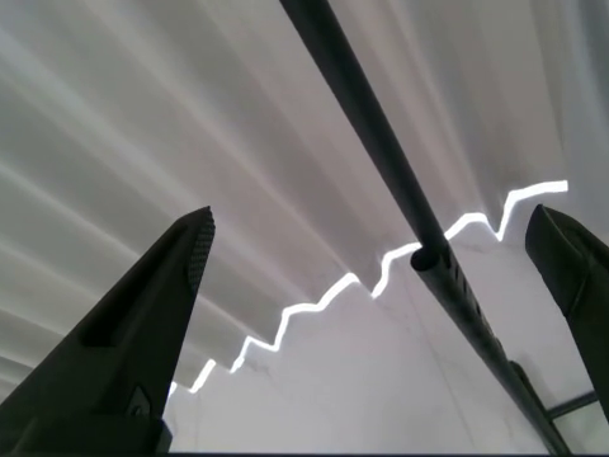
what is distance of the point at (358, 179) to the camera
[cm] Around 104.1 centimetres.
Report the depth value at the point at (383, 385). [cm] Somewhere near 105.3 centimetres.
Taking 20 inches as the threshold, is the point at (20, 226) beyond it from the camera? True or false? True
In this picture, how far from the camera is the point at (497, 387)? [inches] About 35.2 inches from the camera.
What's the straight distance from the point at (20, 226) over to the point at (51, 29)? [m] Approximately 0.442 metres.
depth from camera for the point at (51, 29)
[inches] That's 28.5 inches.
